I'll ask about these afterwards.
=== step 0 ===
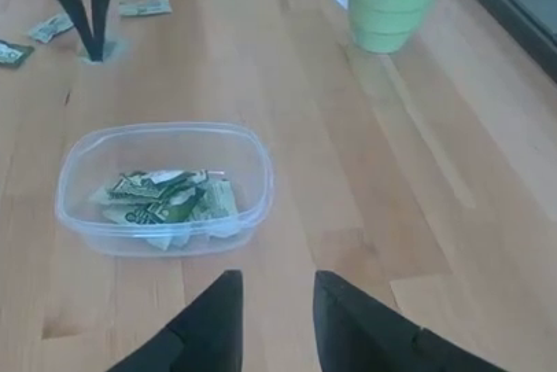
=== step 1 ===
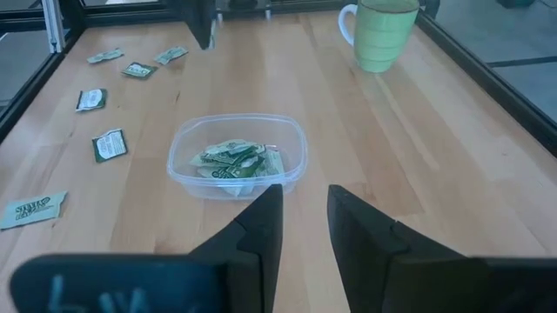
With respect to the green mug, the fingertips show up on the left side of the frame.
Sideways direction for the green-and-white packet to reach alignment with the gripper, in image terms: right.
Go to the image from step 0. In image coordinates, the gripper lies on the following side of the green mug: left.
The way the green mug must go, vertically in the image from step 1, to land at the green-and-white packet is down.
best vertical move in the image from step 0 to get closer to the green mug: up
